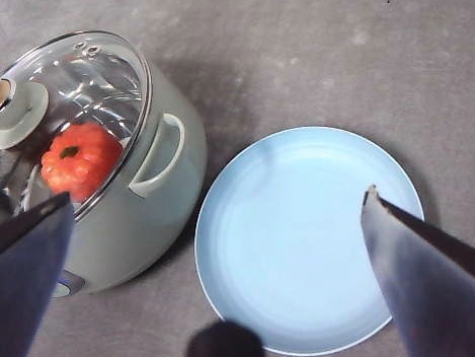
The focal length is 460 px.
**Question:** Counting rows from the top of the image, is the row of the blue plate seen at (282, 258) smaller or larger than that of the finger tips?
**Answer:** larger

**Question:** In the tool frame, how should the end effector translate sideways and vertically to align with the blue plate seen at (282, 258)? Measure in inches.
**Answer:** 2.2 to the right, then 7.6 down

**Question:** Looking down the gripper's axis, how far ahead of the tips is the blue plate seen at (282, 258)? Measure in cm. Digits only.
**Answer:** 21.8

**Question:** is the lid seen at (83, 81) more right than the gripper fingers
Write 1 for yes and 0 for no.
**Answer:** 0

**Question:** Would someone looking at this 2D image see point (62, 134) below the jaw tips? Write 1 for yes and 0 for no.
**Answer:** 0

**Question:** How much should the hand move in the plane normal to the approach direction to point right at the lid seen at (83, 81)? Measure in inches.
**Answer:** 5.9 to the left, then 3.1 down

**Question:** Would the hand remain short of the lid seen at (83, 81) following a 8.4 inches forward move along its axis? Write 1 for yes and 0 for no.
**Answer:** 1

